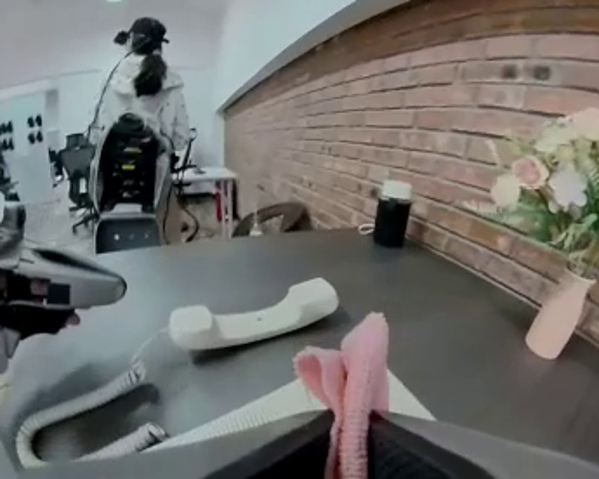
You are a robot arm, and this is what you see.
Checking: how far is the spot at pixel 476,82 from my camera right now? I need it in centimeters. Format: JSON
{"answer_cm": 46.9}
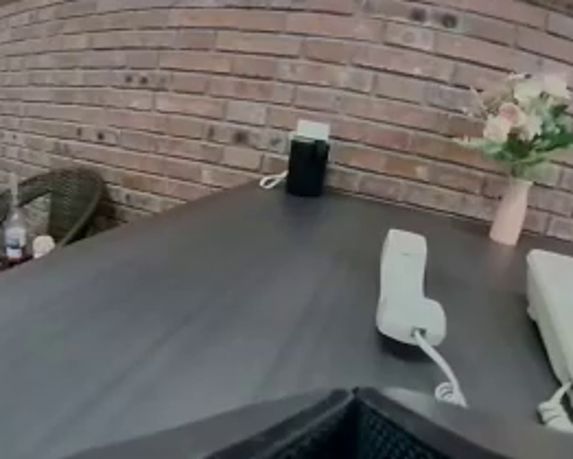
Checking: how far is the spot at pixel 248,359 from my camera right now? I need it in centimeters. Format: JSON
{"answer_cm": 22.4}
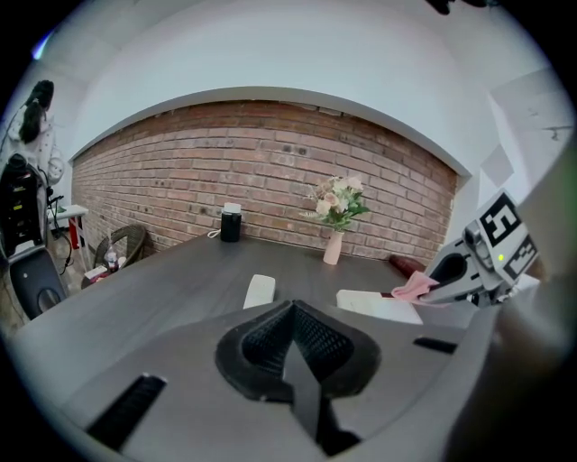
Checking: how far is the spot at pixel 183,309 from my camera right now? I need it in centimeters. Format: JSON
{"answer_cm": 18.2}
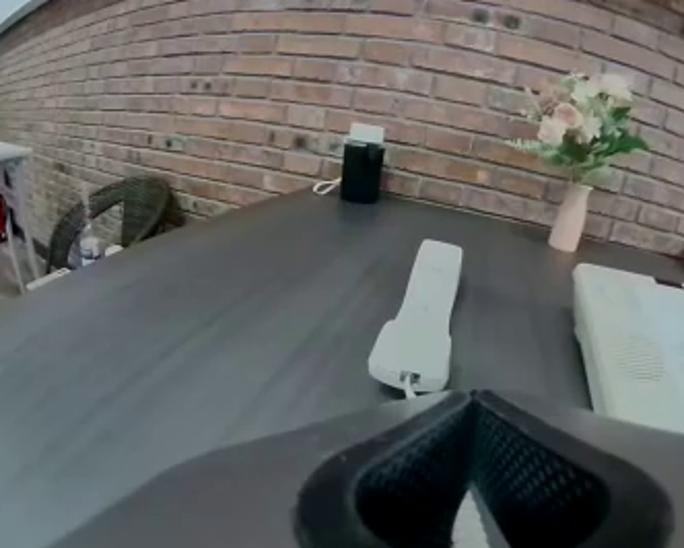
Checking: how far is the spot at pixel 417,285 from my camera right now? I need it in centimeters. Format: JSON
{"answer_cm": 29.3}
